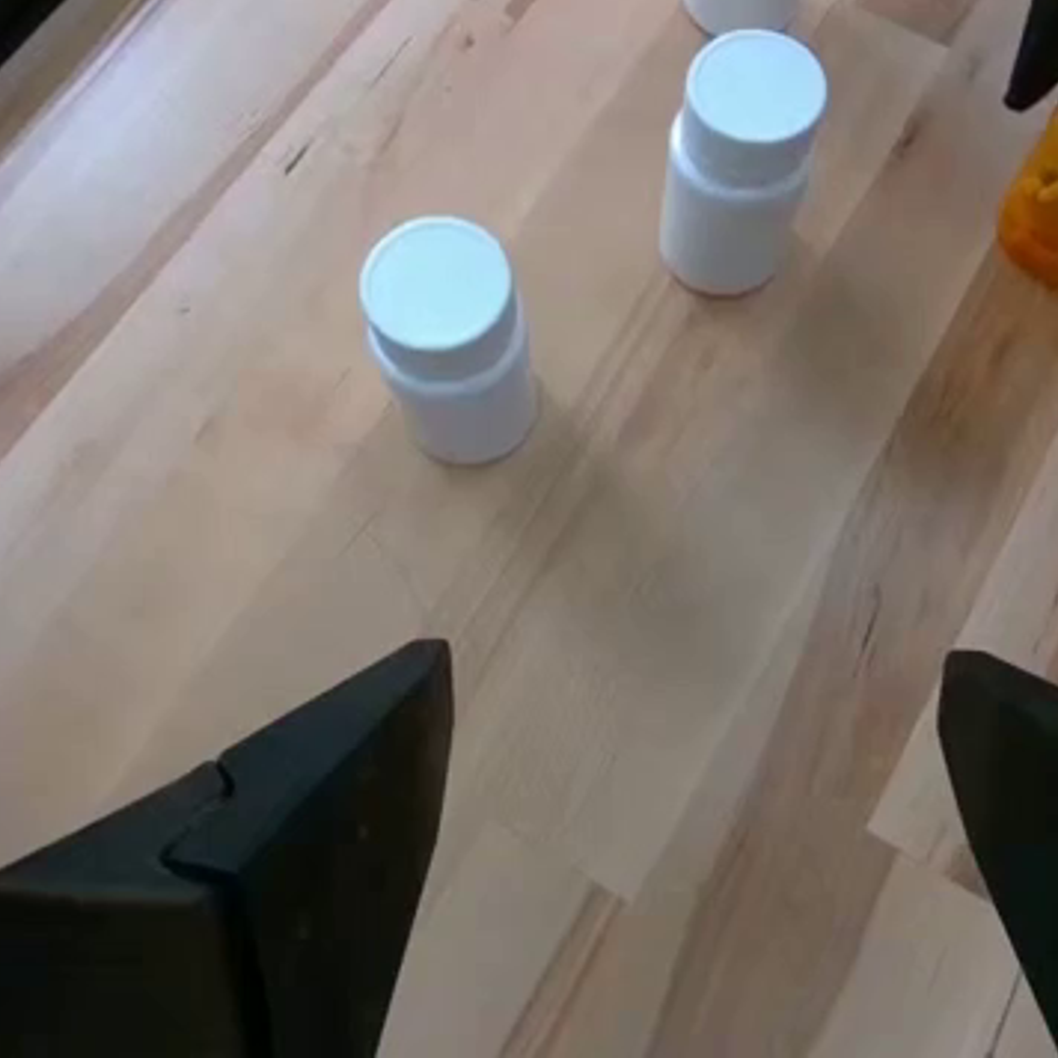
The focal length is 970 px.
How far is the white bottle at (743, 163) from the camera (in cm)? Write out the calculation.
True span ≈ 3.7 cm
Edge pixels: (670, 146), (806, 178)
Span in pixels = √((806 − 670)² + (178 − 146)²) = 140 px
Distance from the camera = focal length × true span / span in pixels = 970 × 3.7 / 140 = 25.6 cm
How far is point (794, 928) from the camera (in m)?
0.25
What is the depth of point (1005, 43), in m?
0.33
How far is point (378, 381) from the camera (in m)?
0.29
